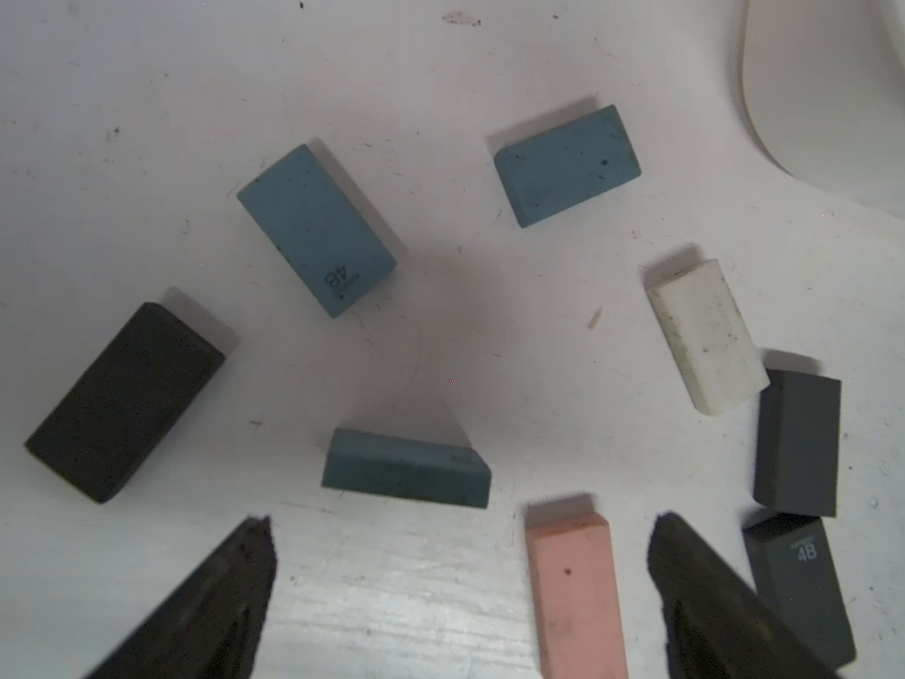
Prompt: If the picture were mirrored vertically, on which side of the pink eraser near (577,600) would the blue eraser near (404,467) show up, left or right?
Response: left

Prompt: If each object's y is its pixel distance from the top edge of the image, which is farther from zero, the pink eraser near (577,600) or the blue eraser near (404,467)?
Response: the pink eraser

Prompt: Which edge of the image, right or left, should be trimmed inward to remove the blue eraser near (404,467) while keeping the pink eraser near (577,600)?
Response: left

